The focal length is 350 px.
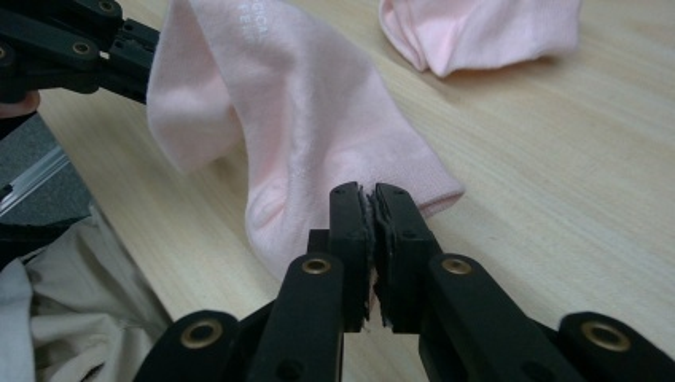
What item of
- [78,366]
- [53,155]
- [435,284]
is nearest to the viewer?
[435,284]

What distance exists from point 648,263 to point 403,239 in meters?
0.111

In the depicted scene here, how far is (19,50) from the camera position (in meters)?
0.113

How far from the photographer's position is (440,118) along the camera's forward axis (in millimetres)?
165

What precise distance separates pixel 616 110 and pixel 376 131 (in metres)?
0.116

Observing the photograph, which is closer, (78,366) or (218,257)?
(218,257)

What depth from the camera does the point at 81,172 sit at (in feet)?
0.659

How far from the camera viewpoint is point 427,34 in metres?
0.172

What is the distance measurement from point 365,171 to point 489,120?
0.089 metres

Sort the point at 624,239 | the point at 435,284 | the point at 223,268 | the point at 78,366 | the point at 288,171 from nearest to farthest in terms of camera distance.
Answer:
1. the point at 435,284
2. the point at 288,171
3. the point at 624,239
4. the point at 223,268
5. the point at 78,366

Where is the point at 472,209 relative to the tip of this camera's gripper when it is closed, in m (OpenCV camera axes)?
(0.047, 0.001, 0.031)

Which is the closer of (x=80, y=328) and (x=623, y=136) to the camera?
(x=623, y=136)

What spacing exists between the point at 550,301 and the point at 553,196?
0.042m

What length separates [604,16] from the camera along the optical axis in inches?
6.66

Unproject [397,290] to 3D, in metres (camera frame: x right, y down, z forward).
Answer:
(0.013, 0.021, 0.073)

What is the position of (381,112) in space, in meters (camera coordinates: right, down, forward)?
(0.014, -0.025, 0.111)

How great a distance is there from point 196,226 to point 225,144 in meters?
0.061

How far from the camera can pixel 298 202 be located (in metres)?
0.100

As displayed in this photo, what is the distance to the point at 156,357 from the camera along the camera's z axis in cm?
4.9

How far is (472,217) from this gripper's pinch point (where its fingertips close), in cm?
5.5

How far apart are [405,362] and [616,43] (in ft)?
0.568

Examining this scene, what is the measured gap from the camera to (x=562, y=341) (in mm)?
54

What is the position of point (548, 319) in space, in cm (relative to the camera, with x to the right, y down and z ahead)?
(7.4, 4.5, 12.1)

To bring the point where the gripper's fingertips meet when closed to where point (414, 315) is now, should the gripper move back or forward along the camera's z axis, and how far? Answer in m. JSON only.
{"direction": "back", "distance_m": 0.038}

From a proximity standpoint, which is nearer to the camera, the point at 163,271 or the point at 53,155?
the point at 163,271

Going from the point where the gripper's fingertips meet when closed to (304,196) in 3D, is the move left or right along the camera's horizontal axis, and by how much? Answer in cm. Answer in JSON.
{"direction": "left", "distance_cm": 1.8}

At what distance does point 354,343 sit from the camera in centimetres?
13.1
